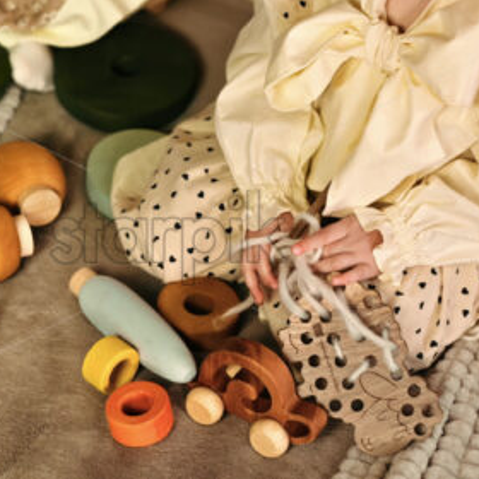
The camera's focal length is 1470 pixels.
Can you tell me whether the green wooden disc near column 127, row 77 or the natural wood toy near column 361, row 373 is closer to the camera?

The natural wood toy.

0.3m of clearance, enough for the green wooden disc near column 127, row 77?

Yes.

